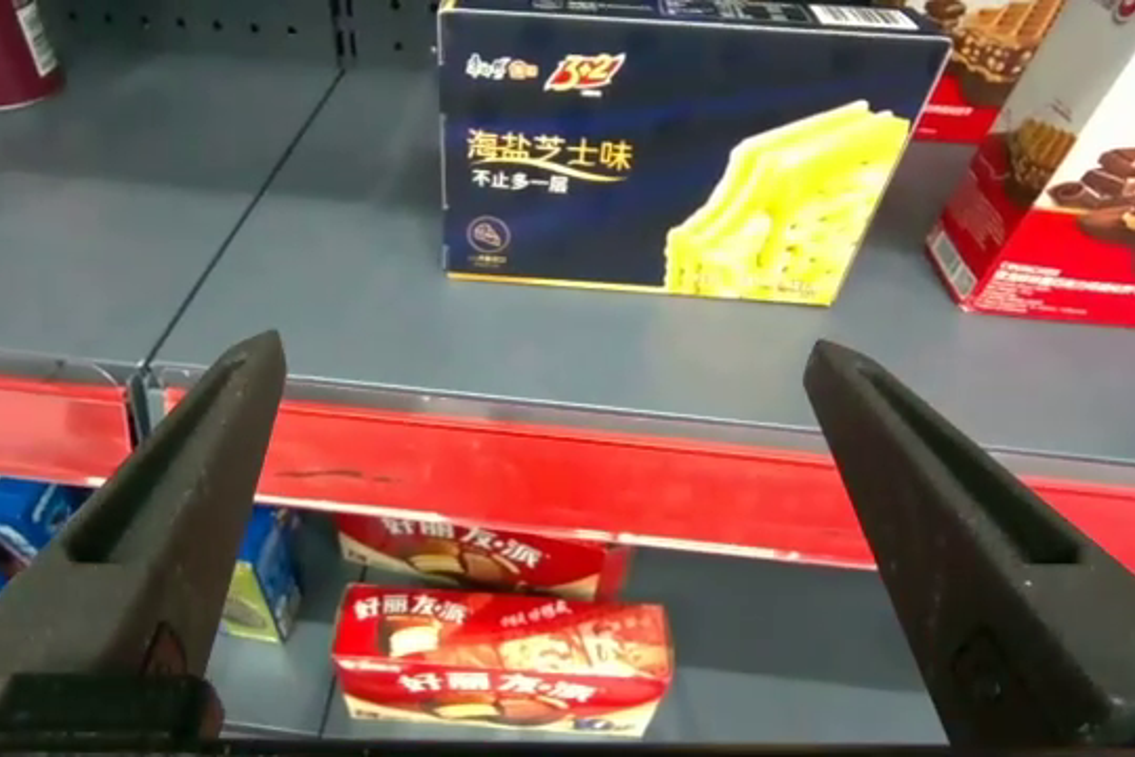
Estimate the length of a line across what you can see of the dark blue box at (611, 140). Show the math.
Real size ≈ 16.1 cm
Edge pixels: (439, 129), (901, 160)
Apparent size = √((901 - 439)² + (160 - 129)²) = 463 px
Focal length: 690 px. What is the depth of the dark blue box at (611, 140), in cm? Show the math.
Distance from the camera = focal length · real size / apparent size = 690 · 16.1 / 463 = 24.0 cm
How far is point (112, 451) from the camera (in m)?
0.25
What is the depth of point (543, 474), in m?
0.24
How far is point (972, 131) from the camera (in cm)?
39.2
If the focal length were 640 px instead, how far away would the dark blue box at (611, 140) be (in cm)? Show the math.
Distance from the camera = focal length · real size / apparent size = 640 · 16.1 / 463 = 22.3 cm
